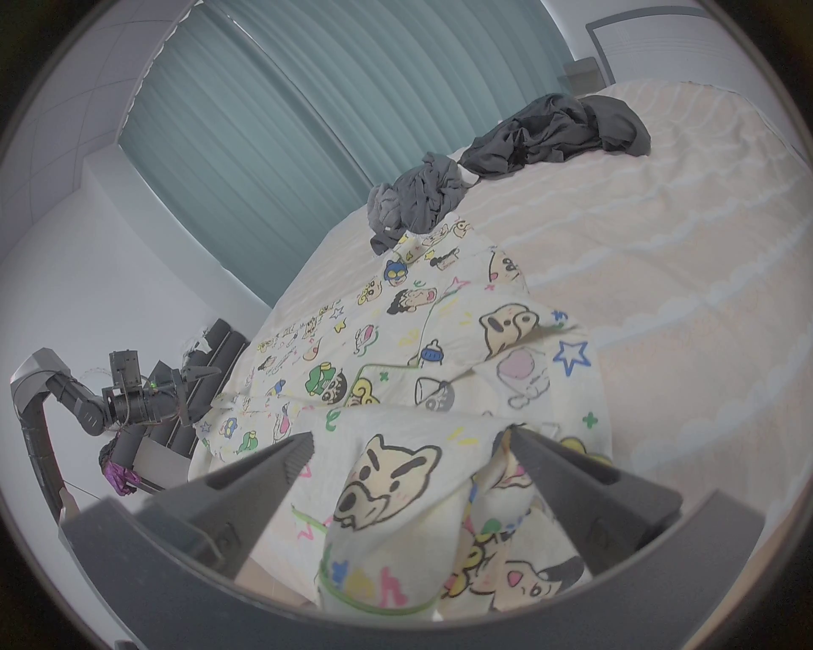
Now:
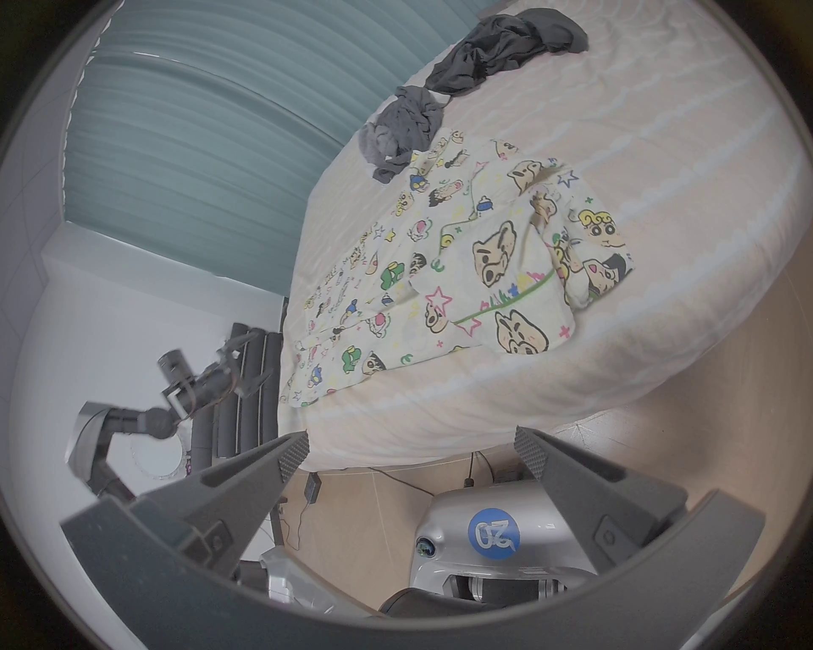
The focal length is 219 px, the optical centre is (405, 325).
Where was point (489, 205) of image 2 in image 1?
[439, 356]
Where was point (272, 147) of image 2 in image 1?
[314, 170]
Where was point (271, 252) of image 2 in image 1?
[280, 266]
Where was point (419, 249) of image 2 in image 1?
[348, 366]
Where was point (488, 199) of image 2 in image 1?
[440, 347]
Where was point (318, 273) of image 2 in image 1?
[285, 320]
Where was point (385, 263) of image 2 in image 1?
[321, 357]
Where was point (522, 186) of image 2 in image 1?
[495, 347]
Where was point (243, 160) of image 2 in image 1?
[284, 172]
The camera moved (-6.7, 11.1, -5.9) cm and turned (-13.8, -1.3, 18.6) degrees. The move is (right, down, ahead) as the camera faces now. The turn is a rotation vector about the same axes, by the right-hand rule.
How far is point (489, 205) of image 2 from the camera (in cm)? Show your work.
Same point in image 1: (439, 356)
Lens distortion: too large to triangulate
Depth ≈ 22.0 cm
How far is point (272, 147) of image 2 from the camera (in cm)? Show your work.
Same point in image 1: (314, 170)
Lens distortion: too large to triangulate
Depth ≈ 108.3 cm
